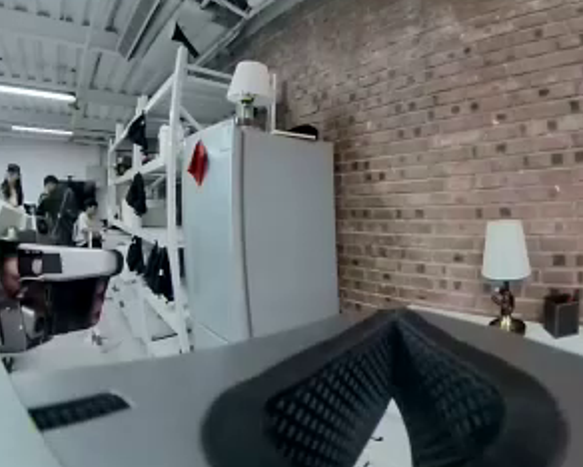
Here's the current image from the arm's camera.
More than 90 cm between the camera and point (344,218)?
Yes
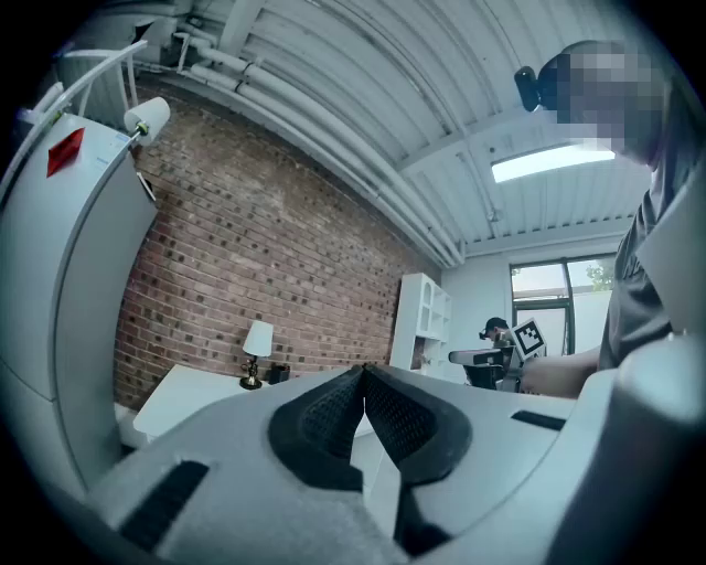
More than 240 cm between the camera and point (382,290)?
No
